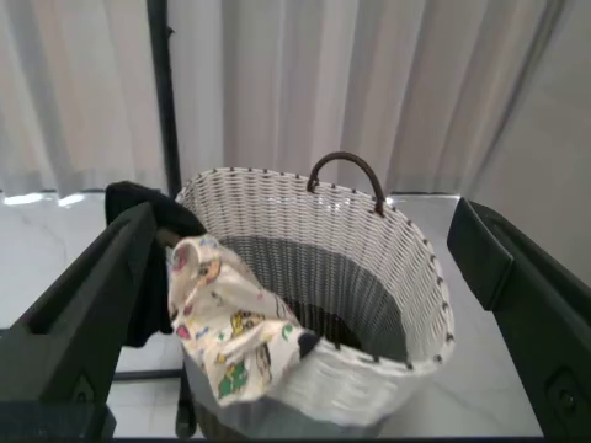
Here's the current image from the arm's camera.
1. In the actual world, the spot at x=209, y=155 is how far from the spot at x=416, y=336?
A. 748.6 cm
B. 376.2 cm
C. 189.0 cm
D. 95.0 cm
D. 95.0 cm
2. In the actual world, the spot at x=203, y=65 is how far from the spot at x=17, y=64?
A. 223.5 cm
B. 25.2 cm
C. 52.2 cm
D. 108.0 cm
C. 52.2 cm
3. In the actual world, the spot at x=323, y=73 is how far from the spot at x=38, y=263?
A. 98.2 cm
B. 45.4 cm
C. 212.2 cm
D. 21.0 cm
A. 98.2 cm
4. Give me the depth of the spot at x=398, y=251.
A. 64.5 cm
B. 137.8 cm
A. 64.5 cm
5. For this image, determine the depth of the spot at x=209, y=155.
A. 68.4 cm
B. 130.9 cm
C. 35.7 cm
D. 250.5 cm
B. 130.9 cm
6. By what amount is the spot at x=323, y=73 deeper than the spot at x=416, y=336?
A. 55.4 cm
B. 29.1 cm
A. 55.4 cm
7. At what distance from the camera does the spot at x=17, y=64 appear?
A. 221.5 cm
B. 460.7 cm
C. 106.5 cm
C. 106.5 cm
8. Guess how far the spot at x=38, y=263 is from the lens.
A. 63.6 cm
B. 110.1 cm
B. 110.1 cm
